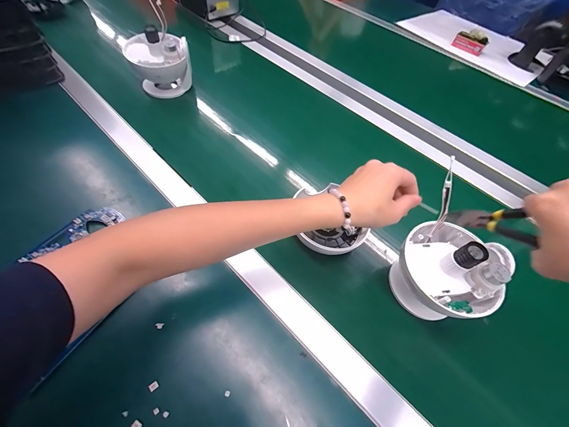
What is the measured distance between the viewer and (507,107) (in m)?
0.97

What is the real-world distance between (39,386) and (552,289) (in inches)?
24.15

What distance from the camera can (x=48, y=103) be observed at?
53.5 centimetres

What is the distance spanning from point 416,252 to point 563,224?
0.14 meters

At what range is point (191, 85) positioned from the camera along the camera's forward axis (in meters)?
0.58

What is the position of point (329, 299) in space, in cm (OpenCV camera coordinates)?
(8.0, 15.5, 46.8)

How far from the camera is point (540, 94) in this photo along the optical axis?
2.603 ft

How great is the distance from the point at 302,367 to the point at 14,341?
0.817 ft

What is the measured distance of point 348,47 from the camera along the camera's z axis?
166.4 centimetres

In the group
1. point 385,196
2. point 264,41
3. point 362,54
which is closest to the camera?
point 385,196

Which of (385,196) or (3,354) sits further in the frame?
(385,196)

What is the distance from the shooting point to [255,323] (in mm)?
315

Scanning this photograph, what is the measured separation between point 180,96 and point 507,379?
74.9 centimetres

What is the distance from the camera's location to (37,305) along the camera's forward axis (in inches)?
6.37

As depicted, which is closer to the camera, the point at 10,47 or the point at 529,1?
the point at 10,47

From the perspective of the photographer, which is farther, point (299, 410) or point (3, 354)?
point (299, 410)

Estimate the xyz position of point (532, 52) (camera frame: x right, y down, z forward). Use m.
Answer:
(0.793, -0.514, 0.831)

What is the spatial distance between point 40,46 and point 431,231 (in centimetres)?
76.5

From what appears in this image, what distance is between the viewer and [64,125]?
0.54m

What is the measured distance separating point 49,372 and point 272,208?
281mm

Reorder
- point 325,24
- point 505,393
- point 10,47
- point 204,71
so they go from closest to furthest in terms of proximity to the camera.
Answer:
point 505,393, point 10,47, point 204,71, point 325,24

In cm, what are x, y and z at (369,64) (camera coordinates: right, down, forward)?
(57.0, -99.7, 174.4)

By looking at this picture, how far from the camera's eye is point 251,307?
1.072 ft
